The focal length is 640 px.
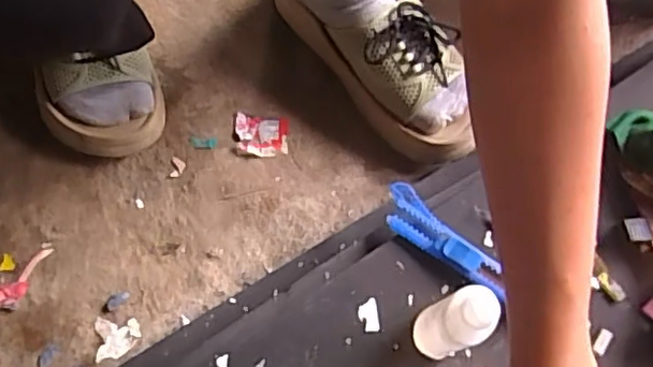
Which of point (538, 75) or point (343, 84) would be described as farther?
point (343, 84)

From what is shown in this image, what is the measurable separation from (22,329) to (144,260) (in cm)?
10.7

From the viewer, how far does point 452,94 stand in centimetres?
55.6

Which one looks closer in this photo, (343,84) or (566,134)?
(566,134)

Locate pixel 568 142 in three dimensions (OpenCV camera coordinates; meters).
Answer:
(0.112, -0.020, 0.313)

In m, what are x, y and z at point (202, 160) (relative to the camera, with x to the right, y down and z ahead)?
(-0.111, -0.021, 0.566)

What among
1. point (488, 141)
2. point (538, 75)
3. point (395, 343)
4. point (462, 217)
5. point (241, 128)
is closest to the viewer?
point (538, 75)

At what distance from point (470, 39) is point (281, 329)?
247 mm

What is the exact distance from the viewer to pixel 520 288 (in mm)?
343

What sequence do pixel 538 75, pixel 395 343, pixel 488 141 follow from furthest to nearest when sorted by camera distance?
pixel 395 343 → pixel 488 141 → pixel 538 75

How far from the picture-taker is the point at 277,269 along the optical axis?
1.743ft

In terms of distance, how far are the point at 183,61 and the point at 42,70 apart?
0.128m

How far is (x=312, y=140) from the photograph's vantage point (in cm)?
58.2

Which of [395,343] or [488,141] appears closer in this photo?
[488,141]

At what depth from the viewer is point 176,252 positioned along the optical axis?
0.534m

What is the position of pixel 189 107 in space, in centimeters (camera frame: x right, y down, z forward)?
(-12.6, -7.0, 57.9)

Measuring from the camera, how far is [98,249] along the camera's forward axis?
0.525m

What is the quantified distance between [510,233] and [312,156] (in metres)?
0.264

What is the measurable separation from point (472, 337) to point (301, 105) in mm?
275

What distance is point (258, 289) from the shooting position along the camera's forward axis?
511mm

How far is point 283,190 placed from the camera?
0.561 m

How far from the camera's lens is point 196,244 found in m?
0.538

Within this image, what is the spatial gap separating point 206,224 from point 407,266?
173mm
